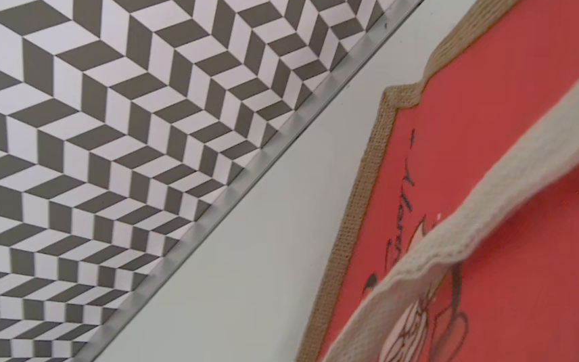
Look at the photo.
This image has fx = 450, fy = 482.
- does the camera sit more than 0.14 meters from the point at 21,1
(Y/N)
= Y
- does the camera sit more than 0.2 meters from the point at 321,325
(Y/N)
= Y
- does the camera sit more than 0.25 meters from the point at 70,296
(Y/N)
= Y
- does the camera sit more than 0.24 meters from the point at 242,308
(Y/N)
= Y
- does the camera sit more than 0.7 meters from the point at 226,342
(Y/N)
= N
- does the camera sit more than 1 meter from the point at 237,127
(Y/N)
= N
